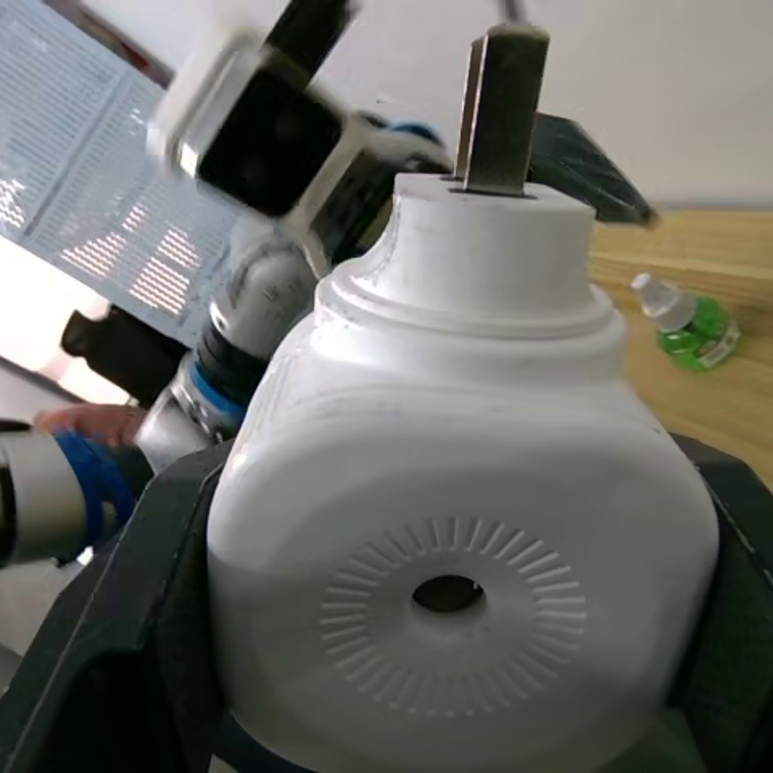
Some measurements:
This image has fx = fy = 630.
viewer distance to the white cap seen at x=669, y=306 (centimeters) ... 40
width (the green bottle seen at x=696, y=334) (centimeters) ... 4
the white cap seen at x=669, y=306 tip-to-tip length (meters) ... 0.04
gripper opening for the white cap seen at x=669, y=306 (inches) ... 1
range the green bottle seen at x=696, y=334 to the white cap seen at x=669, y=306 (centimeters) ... 3
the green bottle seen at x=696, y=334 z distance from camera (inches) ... 16
